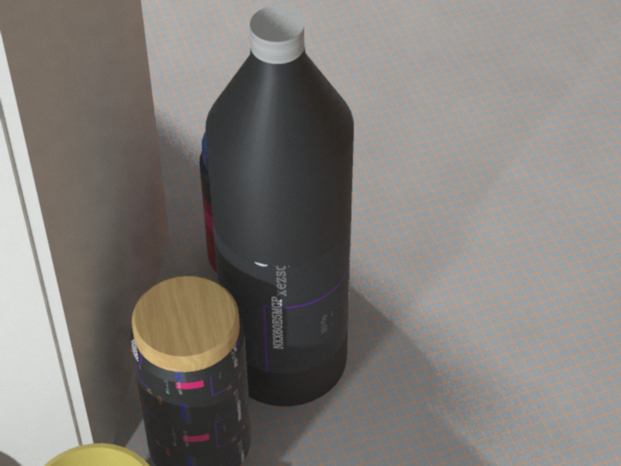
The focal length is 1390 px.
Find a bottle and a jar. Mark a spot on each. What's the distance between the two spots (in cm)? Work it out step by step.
Bottle: at (284, 211), depth ≈ 81.2 cm
Jar: at (192, 373), depth ≈ 83.1 cm
Difference in the image plane ≈ 11.2 cm
Depth difference = 83.1 - 81.2 = 1.9 cm
Straight-line distance = √(difference in the image plane² + depth difference²) = √(11.2² + 1.9²) = 11.4 cm
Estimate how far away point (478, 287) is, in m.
1.04
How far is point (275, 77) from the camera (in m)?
0.77
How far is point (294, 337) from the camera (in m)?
0.91
